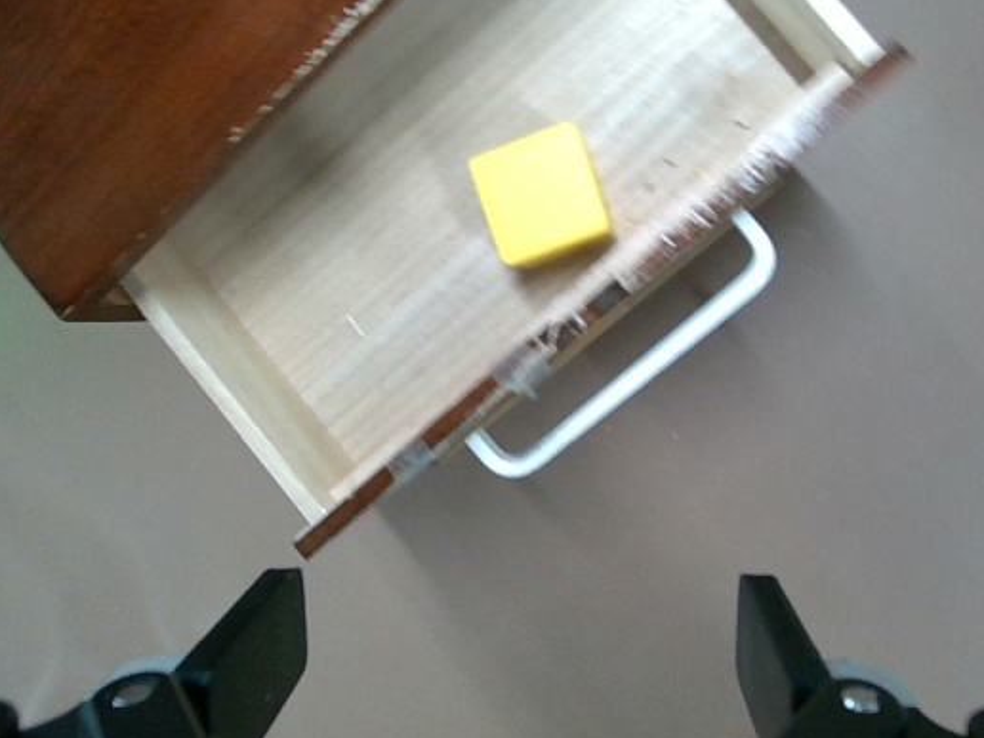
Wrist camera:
Prompt: Need to align with the drawer at x=420, y=302: what's my horizontal and vertical correction? Roughly is fine. Spell it out.
Response: sixty-seven millimetres left, then forty-five millimetres up

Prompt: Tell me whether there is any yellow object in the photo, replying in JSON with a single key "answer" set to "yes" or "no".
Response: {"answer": "yes"}

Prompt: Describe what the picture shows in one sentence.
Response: A wooden drawer with a pale metal handle is pulled out over a grey surface, with a yellow block inside it and two dark gripper fingers at the bottom edge.

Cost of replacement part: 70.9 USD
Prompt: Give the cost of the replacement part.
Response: 70.9 USD

Prompt: How far in front of the end effector tip, along its axis, is the handle at x=635, y=372? Roughly is fine. Spell it out.
Response: one hundred seventy-two millimetres

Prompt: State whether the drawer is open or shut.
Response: The drawer is open.

